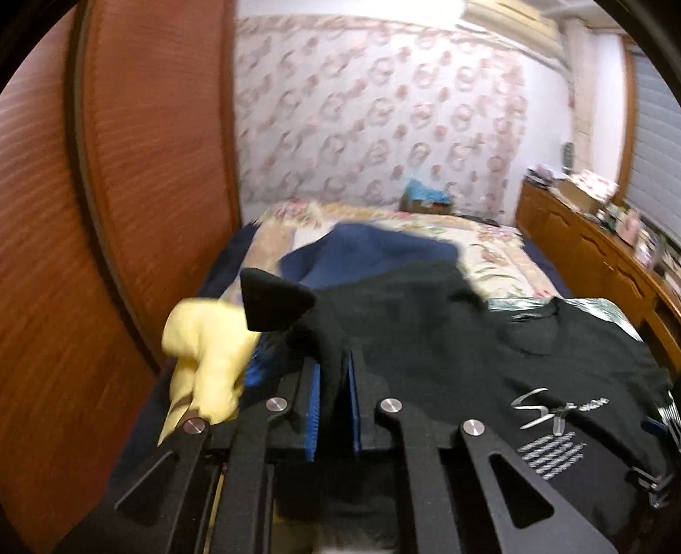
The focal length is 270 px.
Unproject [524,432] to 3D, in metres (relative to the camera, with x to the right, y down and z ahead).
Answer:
(0.178, 0.146, 0.181)

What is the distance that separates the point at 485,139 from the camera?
163.9 cm

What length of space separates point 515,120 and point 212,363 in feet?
7.753

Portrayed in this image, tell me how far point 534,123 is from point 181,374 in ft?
8.466

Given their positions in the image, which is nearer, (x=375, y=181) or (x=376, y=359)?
(x=376, y=359)

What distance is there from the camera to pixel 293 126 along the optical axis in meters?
1.701

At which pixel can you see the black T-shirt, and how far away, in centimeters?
(428, 343), 17.4 centimeters

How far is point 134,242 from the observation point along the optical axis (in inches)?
18.93

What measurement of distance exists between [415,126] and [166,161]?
1.688 meters

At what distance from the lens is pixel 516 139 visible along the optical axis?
1.594m

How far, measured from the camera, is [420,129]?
1.690m

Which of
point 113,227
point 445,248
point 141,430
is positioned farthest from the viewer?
point 113,227

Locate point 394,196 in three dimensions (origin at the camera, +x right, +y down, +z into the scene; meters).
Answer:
(0.414, -0.619, 1.980)

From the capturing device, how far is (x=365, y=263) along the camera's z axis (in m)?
0.252

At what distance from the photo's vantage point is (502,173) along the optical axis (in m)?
1.758

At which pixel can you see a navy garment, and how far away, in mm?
[363, 252], 260 mm

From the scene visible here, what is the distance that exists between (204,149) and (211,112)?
0.512 feet

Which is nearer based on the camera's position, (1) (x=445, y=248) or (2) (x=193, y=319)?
(1) (x=445, y=248)

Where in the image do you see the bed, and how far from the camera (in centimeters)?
[493, 256], 107.2 centimeters

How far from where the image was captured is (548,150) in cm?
160.0

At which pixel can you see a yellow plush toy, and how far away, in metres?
[207,356], 0.308 metres
